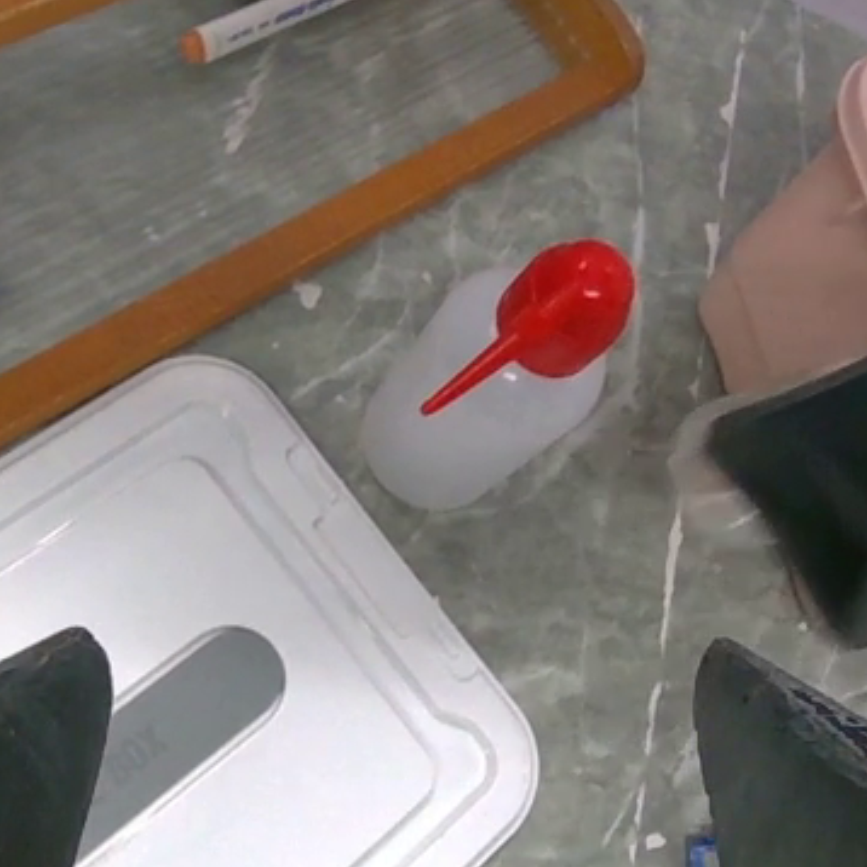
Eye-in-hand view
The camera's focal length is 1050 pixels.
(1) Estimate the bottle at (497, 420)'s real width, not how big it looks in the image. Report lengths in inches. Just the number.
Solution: 2.2
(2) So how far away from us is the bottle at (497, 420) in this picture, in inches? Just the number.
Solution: 13.0
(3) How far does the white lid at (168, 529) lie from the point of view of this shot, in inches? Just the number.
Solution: 14.4
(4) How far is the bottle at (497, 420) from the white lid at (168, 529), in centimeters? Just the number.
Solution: 12.4
